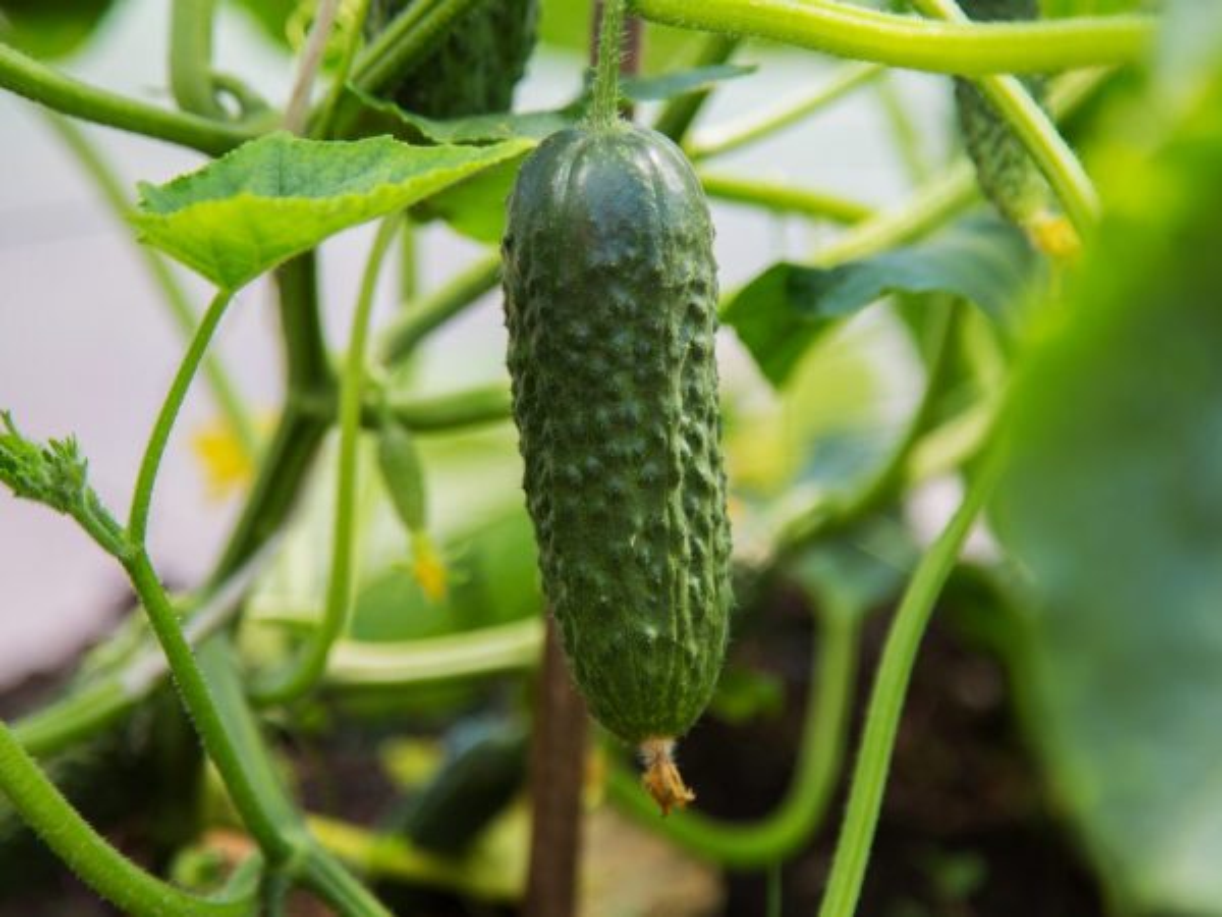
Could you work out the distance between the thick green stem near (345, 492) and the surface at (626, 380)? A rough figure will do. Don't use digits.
One hundred thirty-four millimetres.
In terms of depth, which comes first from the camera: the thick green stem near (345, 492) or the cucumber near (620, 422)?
The cucumber.
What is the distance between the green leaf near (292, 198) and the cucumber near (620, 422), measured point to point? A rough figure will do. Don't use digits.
Seventy millimetres.
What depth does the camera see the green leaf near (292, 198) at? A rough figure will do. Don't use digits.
Four hundred forty-six millimetres.
